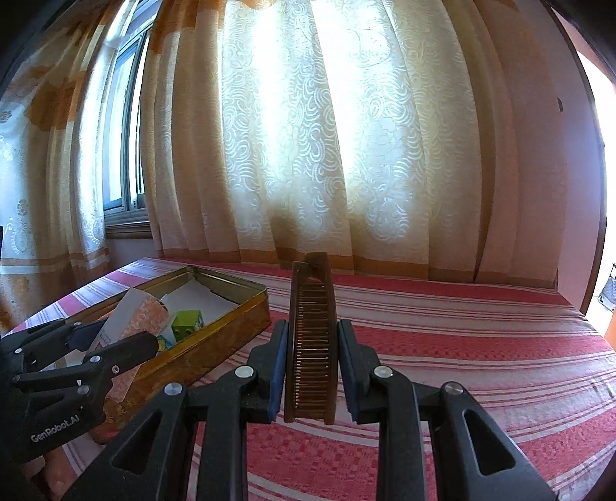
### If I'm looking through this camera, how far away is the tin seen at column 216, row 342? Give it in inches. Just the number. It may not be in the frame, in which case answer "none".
8.9

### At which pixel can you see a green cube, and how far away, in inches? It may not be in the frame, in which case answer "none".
column 186, row 323, 9.6 inches

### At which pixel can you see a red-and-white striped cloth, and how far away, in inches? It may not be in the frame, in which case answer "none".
column 442, row 347, 9.6 inches

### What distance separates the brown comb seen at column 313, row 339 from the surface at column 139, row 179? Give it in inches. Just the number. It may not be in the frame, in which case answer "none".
42.2

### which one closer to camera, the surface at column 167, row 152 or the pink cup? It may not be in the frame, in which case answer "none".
none

